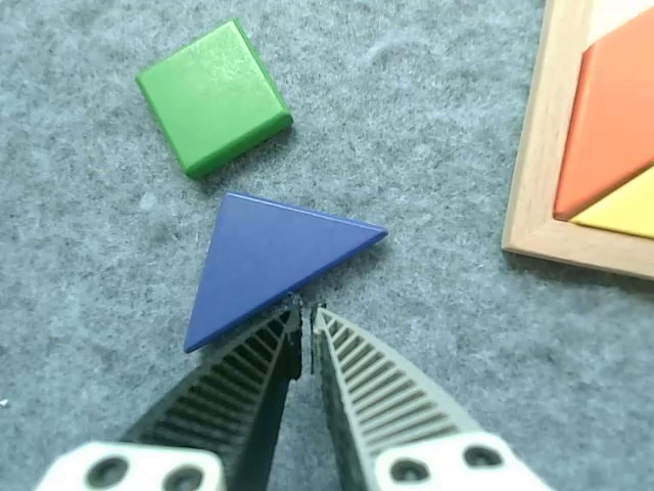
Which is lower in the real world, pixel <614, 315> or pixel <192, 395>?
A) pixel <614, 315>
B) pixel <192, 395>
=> A
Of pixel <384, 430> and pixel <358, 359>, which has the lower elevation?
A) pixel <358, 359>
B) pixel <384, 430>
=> A
